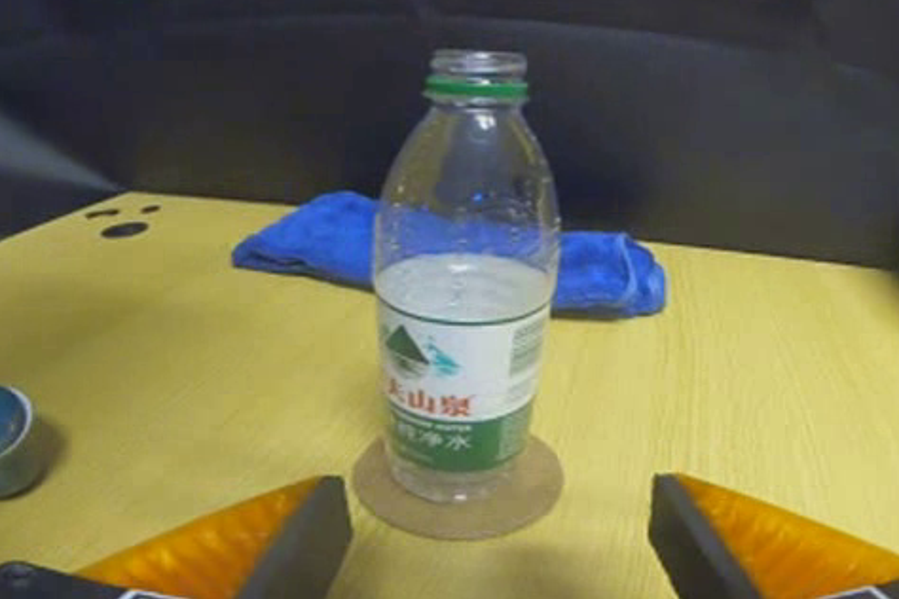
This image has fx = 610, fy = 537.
With the gripper fingers opening to 11 cm, is the bottle too wide to fit between them? (yes/no)
no
As seen in the frame, should the coaster at (467, 520) be carried up or down to reach the bottle?
up
